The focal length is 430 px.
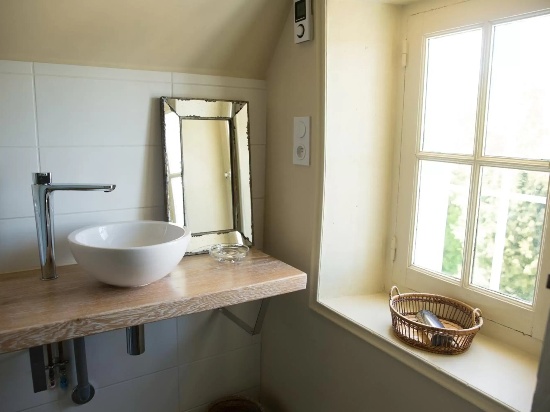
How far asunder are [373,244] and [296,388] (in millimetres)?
648

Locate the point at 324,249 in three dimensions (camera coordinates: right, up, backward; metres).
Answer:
(0.17, -0.15, -1.47)

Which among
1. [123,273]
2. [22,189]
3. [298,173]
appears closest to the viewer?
[123,273]

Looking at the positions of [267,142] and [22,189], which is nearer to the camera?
[22,189]

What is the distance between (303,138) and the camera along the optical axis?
4.84ft

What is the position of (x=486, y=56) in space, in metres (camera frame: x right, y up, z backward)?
(0.61, 0.43, -1.23)

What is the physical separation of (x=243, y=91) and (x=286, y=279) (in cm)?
77

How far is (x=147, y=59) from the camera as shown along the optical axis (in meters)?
1.41

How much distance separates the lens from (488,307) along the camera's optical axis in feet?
4.18

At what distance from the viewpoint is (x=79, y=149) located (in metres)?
1.36

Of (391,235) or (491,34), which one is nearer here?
(491,34)

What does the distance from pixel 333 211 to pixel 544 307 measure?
2.14 ft

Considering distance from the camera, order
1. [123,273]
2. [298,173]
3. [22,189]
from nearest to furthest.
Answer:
[123,273] → [22,189] → [298,173]

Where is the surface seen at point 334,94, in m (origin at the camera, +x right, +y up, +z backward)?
(0.19, 0.36, -1.38)

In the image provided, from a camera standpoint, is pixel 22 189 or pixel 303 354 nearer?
pixel 22 189

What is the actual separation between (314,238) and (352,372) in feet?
1.49

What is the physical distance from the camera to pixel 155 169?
4.91ft

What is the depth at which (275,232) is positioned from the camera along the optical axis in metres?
1.70

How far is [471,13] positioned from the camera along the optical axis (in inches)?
49.1

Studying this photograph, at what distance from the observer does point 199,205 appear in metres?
1.55

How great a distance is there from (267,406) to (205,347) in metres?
0.41

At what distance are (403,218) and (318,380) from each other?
0.66 meters

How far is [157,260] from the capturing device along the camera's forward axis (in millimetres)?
1104
